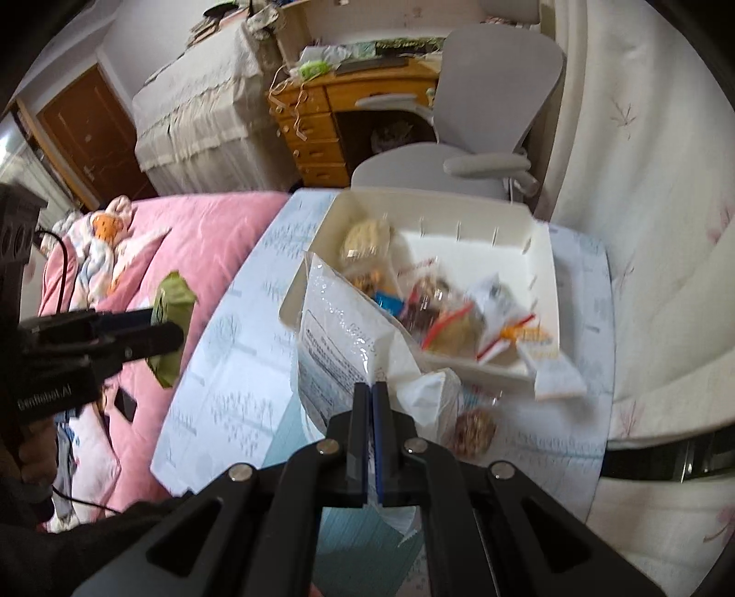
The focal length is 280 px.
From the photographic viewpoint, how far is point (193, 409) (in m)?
0.379

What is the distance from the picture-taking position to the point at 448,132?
81.6cm

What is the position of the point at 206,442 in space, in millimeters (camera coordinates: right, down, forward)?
(-249, 194, 349)

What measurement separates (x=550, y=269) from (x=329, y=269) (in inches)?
10.90

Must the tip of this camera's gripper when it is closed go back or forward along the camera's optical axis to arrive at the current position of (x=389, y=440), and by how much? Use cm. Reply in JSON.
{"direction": "back", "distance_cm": 4.2}

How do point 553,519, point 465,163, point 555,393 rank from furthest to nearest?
point 465,163, point 555,393, point 553,519

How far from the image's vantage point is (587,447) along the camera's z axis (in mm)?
252

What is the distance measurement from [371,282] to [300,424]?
0.210 meters

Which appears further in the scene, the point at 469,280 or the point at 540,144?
the point at 540,144

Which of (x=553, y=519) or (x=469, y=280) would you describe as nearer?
(x=553, y=519)

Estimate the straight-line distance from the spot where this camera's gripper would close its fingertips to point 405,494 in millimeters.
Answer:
64

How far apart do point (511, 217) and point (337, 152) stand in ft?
3.908

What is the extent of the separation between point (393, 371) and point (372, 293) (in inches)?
9.02

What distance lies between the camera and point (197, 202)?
0.926m

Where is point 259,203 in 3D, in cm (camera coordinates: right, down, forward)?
(-34.1, -35.4, 78.5)

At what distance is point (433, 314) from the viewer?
314mm

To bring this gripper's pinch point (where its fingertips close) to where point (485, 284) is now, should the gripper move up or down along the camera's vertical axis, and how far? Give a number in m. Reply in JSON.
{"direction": "up", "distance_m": 0.075}

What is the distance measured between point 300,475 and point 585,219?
1.951 ft

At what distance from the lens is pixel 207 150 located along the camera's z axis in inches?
50.79

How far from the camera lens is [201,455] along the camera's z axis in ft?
1.119

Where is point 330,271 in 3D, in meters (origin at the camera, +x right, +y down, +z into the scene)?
(-0.022, -0.026, 0.160)

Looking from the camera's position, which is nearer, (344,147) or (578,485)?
(578,485)

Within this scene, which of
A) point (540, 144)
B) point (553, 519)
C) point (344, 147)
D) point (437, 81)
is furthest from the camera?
point (344, 147)

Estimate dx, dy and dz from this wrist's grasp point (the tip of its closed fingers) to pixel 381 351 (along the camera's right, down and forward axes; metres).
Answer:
(0.005, -0.020, 0.007)

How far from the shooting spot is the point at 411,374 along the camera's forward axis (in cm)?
13.4

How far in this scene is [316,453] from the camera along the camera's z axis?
77mm

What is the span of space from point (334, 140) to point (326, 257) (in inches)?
43.80
